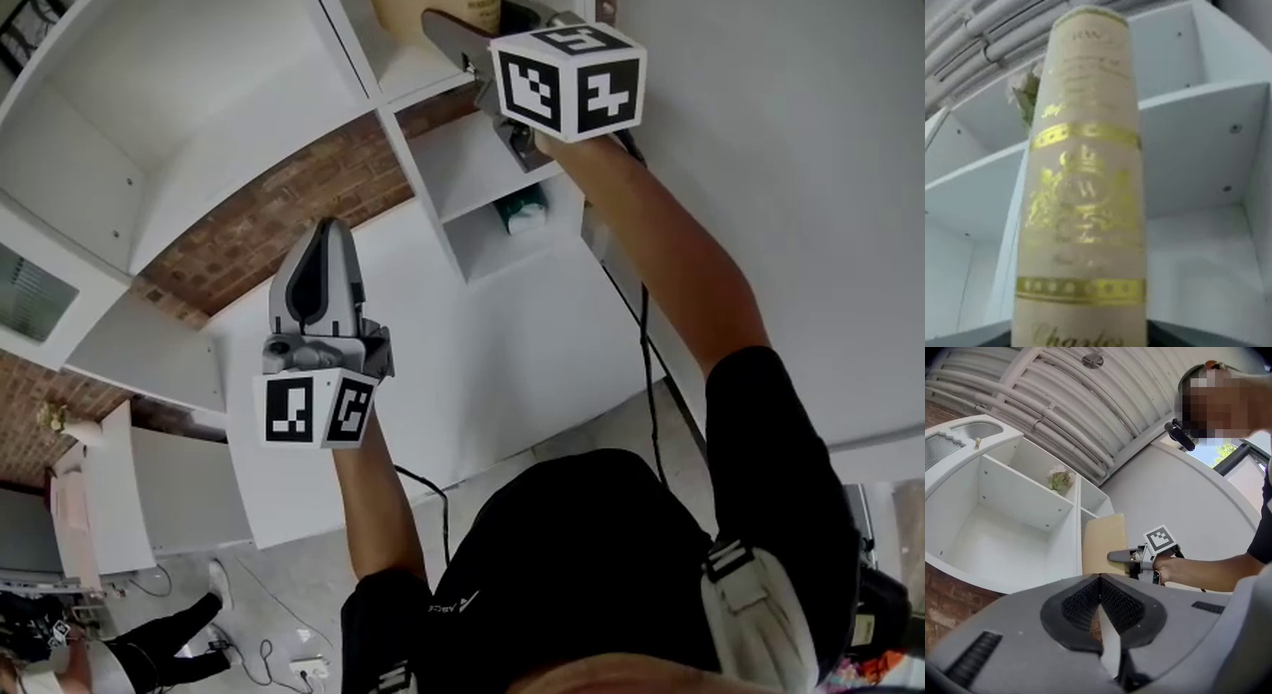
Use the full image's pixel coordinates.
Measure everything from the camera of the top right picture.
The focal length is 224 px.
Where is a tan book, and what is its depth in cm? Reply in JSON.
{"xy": [1077, 271], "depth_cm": 7.0}
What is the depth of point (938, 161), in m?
0.558
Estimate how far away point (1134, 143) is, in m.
0.091
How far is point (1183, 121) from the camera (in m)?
0.242
